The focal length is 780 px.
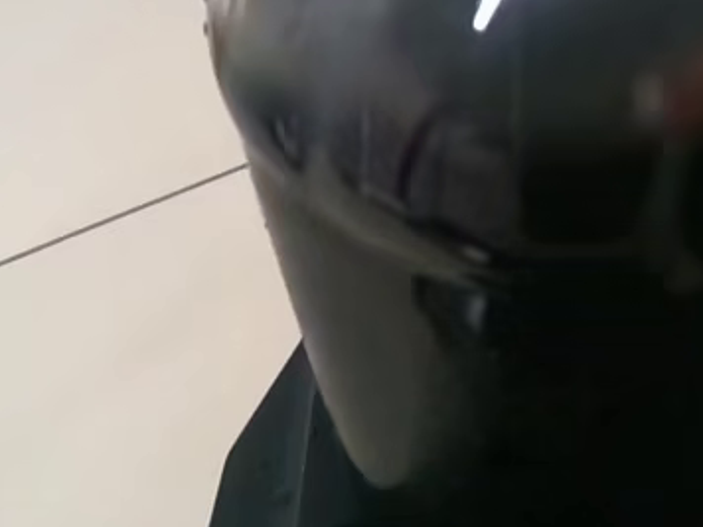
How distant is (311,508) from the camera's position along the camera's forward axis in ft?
0.206

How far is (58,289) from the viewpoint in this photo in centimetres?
23.6

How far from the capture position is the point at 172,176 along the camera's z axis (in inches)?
10.60

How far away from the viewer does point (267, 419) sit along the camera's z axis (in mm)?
71

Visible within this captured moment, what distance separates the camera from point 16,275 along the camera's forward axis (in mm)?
244

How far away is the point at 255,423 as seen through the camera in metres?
0.072

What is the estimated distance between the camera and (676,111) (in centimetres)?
8.4

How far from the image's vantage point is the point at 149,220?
9.97 inches
